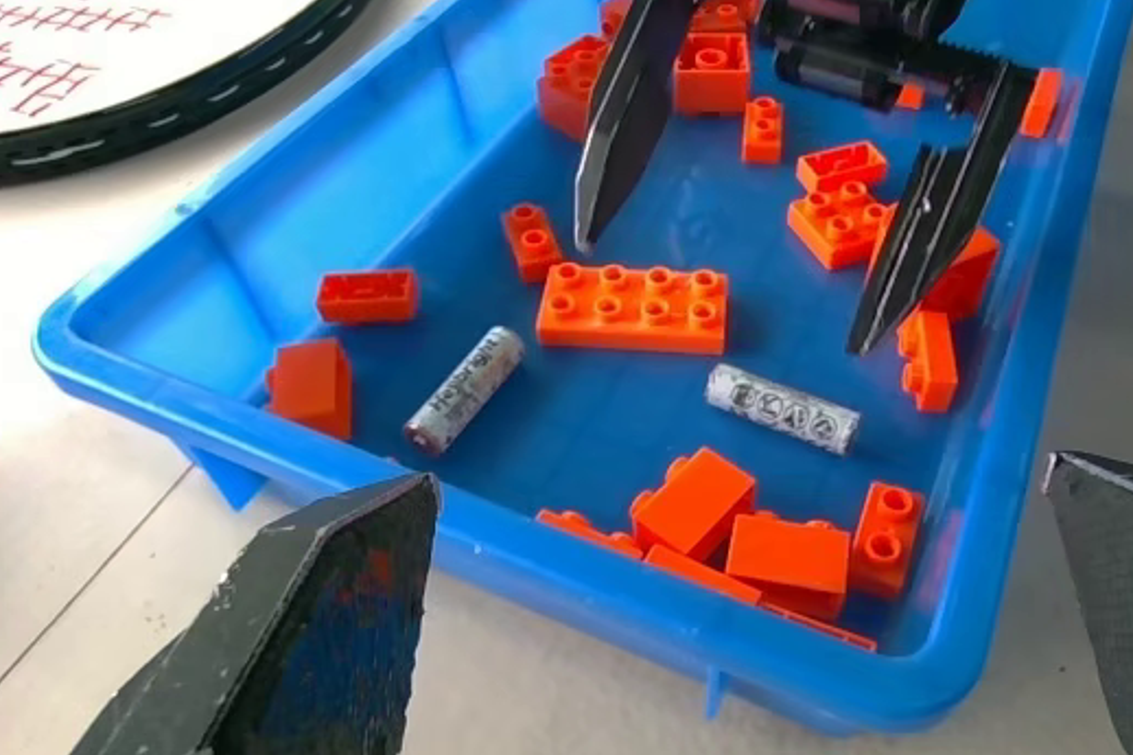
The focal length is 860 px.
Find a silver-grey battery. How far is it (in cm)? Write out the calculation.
Pixel: (766, 403)
Endpoints: (709, 380), (855, 436)
Apparent size = √((855 - 709)² + (436 - 380)²) = 156 px
True size ≈ 4.5 cm
Distance = focal length × true size / apparent size = 860 × 4.5 / 156 = 24.8 cm
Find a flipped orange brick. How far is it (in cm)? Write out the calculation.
Pixel: (683, 517)
Endpoints: (665, 483), (727, 538)
Apparent size = √((727 - 665)² + (538 - 483)²) = 83 px
True size ≈ 2.2 cm
Distance = focal length × true size / apparent size = 860 × 2.2 / 83 = 22.8 cm
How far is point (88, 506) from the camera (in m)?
0.248
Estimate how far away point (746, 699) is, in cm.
20.8
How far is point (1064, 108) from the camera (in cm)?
30.2
